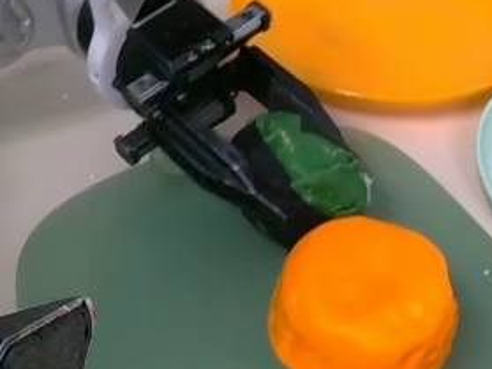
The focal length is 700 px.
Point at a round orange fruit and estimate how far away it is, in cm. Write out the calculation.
Pixel: (362, 323)
Opposite edges: (277, 283), (452, 342)
Apparent size = √((452 - 277)² + (342 - 283)²) = 185 px
Actual size ≈ 6.7 cm
Distance from the camera = focal length · actual size / apparent size = 700 · 6.7 / 185 = 25.4 cm
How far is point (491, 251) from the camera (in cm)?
32.7
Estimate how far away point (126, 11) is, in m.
0.276
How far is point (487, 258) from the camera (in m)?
0.324
